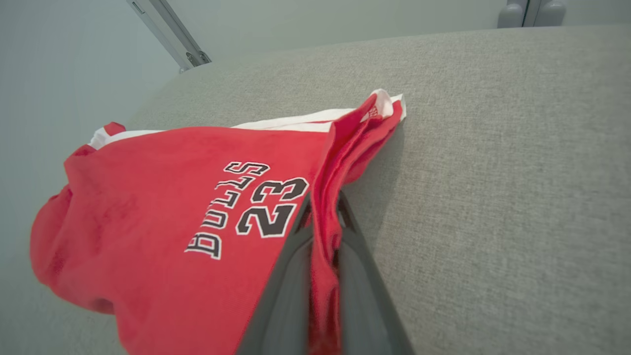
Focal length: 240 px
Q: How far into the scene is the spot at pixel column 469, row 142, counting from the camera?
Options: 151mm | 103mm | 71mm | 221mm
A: 151mm
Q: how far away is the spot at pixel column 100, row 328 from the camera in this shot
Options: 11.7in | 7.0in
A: 7.0in
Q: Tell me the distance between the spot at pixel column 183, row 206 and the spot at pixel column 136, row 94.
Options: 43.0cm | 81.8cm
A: 81.8cm
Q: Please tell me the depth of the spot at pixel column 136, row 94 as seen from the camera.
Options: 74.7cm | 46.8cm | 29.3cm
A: 74.7cm
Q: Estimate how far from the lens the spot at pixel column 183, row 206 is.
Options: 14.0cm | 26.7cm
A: 14.0cm
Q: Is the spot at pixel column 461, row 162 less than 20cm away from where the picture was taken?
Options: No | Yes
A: Yes
